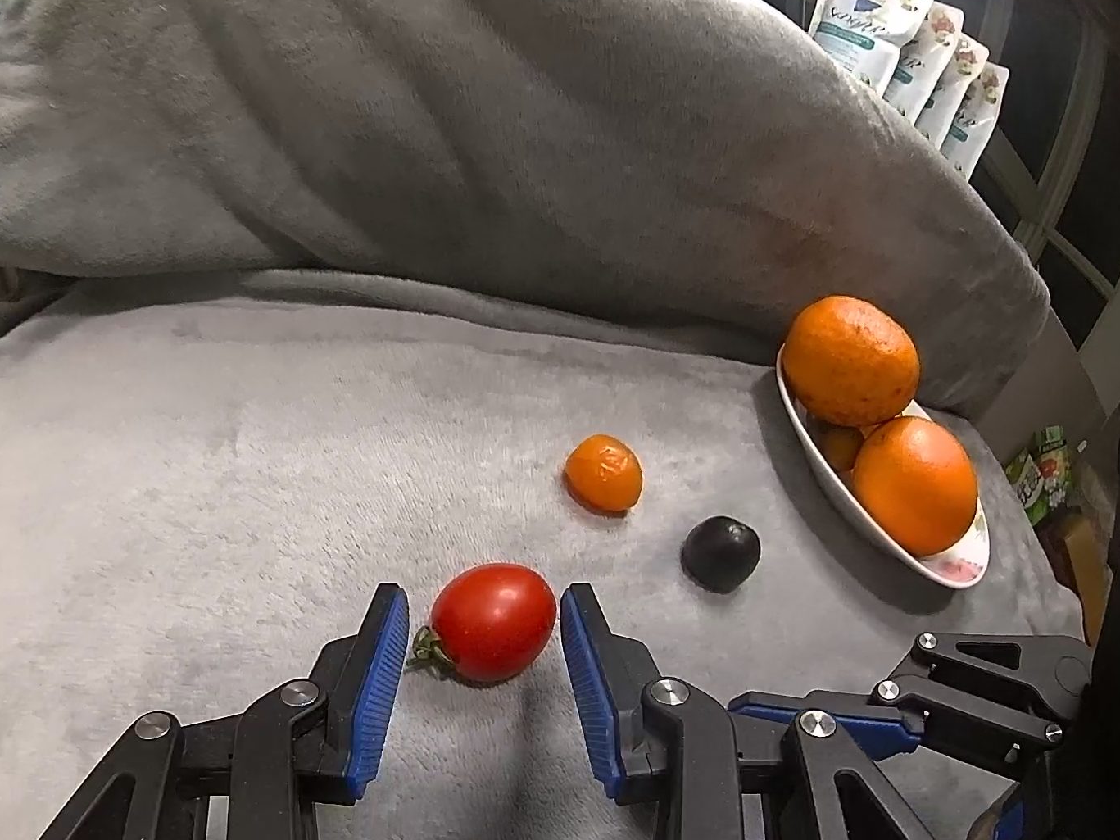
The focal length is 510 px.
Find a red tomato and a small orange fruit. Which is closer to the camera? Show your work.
Red tomato: at (492, 619), depth ≈ 11.9 cm
Small orange fruit: at (601, 472), depth ≈ 17.0 cm
Comparison: 11.9 < 17.0
Closer: red tomato
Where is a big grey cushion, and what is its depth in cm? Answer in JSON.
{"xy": [142, 505], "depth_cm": 13.7}
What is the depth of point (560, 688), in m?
0.134
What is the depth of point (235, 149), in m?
0.164
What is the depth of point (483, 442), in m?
0.186
